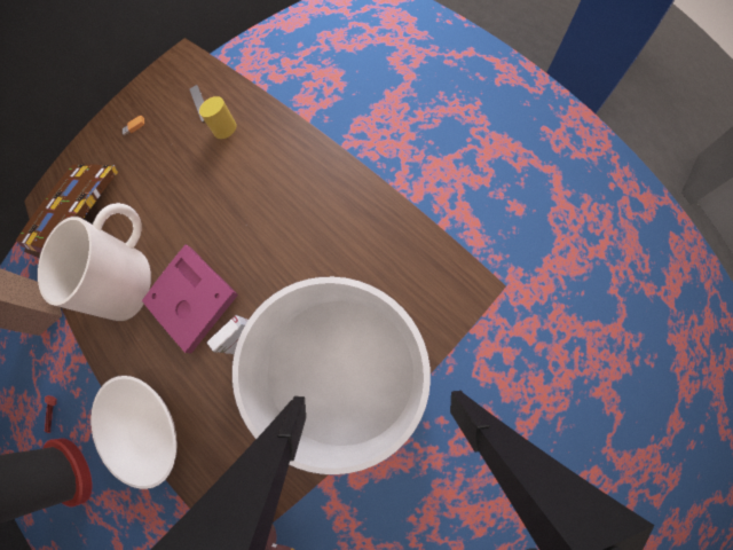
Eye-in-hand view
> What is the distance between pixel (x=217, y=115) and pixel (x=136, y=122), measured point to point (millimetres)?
170
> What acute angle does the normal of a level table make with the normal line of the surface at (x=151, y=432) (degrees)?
0
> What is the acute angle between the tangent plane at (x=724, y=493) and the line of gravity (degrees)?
90
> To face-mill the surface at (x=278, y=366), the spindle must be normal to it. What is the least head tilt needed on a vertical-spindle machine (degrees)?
0
